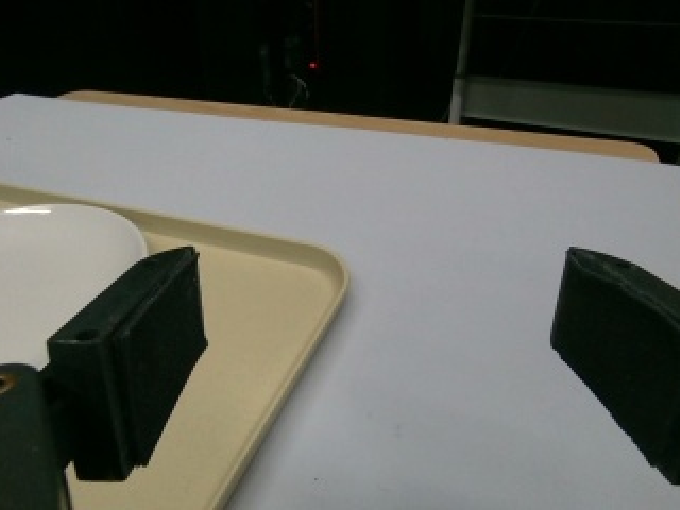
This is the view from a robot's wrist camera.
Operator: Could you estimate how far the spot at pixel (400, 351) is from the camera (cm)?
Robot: Approximately 23.9 centimeters.
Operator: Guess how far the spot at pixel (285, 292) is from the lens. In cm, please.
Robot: Approximately 27.3 centimeters.
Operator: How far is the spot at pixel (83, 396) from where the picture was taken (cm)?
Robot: Approximately 6.5 centimeters.
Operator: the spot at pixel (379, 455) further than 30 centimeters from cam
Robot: No.
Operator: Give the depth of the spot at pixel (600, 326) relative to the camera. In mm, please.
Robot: Approximately 84 millimeters.
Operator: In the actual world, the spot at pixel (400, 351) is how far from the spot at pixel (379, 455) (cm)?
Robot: Approximately 5.8 centimeters.
